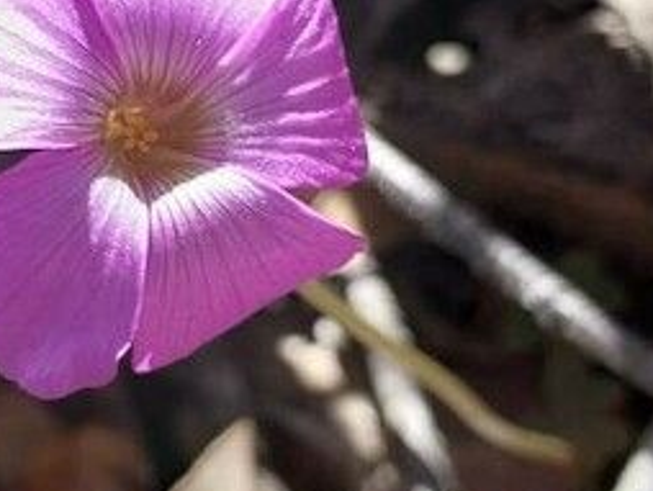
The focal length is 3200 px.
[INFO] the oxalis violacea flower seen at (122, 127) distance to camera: 17.1 cm.
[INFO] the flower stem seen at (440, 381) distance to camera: 20.0 cm.
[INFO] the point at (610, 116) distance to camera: 21.0 cm.
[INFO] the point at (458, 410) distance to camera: 20.9 cm.
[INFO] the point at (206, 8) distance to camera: 16.8 cm.
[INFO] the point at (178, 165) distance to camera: 17.1 cm.
